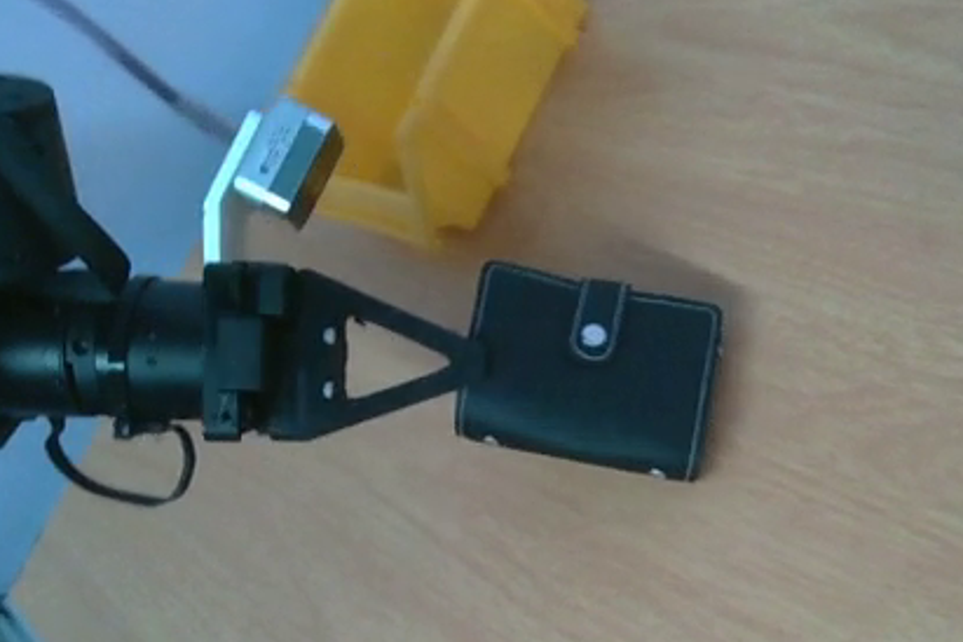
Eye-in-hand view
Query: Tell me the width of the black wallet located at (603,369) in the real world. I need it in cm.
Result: ~9.7 centimeters
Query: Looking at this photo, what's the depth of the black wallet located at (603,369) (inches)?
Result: ~15.2 inches
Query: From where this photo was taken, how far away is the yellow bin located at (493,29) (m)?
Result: ~0.470 meters
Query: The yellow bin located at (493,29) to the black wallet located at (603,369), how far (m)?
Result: ~0.208 meters
